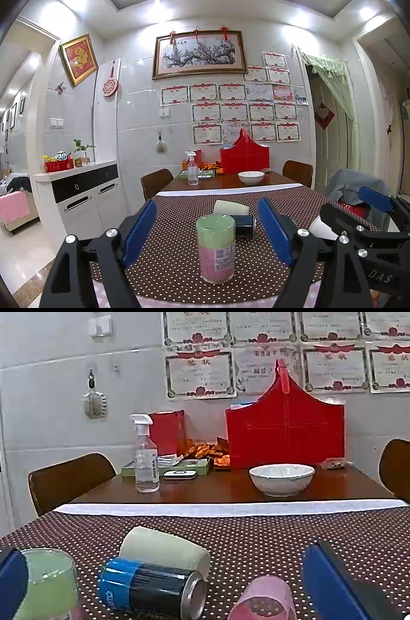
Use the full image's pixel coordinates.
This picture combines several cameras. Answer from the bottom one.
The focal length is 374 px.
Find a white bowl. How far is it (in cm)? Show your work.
Position in the image: (282, 478)
Edges: (251, 481), (311, 481)
Apparent size = 311 - 251 = 60 px
Physical size ≈ 14.8 cm
Depth = focal length * physical size / apparent size = 374 * 14.8 / 60 = 92.3 cm
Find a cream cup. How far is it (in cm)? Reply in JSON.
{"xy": [164, 552], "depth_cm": 45.5}
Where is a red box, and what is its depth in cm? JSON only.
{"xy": [285, 432], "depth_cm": 120.4}
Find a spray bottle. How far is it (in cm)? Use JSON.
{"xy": [145, 454], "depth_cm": 104.1}
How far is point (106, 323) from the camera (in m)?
1.519
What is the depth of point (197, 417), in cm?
147.7
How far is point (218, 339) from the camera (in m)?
1.419
